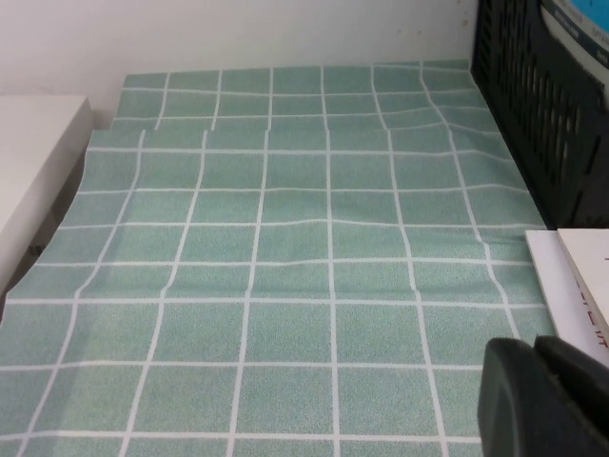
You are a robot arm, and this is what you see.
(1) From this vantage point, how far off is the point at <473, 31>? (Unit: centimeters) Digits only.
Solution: 59.1
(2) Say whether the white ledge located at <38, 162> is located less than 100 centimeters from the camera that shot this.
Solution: yes
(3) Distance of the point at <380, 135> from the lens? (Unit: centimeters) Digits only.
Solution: 49.2
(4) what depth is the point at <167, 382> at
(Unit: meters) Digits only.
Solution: 0.303
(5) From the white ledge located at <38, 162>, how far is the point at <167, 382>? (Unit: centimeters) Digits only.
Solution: 27.2
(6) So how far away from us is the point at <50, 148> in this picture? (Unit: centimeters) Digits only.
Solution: 50.2
